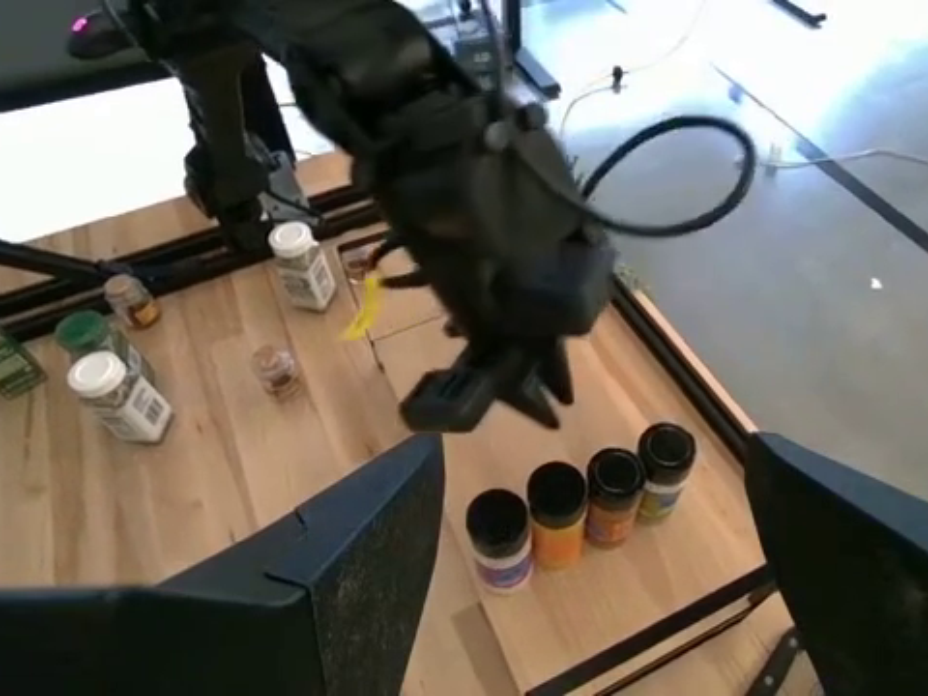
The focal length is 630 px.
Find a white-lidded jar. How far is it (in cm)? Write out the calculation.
Pixel: (122, 397)
Endpoints: (80, 358), (161, 438)
Span in pixels = √((161 − 80)² + (438 − 358)²) = 114 px
Real span ≈ 11.2 cm
Depth = focal length × real span ÷ span in pixels = 630 × 11.2 ÷ 114 = 61.9 cm
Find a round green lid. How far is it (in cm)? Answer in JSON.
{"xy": [84, 329], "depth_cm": 60.7}
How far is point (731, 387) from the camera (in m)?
1.66
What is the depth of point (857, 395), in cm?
163.7
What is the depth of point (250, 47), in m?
0.50
